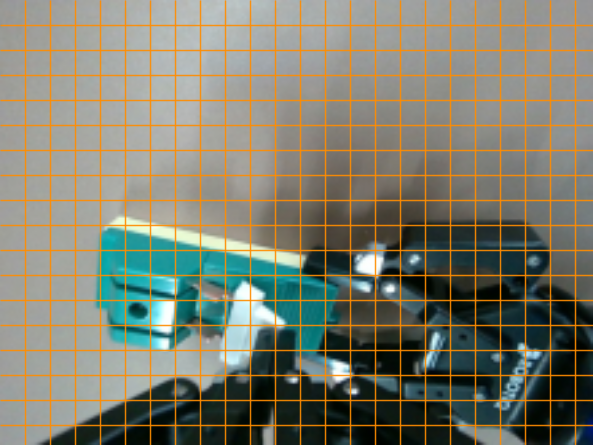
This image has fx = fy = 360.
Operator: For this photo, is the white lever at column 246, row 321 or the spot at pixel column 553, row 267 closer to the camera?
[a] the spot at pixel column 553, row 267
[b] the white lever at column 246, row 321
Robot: [b]
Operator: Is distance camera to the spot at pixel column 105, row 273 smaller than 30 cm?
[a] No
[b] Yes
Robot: [b]
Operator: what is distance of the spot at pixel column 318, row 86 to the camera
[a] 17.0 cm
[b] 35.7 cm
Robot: [a]
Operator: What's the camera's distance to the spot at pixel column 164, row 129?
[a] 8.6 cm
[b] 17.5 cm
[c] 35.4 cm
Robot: [b]
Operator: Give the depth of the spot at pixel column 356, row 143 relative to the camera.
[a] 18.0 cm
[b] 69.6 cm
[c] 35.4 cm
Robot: [a]
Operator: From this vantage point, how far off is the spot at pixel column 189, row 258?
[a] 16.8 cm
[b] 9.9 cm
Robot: [a]
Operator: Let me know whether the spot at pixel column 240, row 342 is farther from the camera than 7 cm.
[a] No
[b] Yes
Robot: [b]
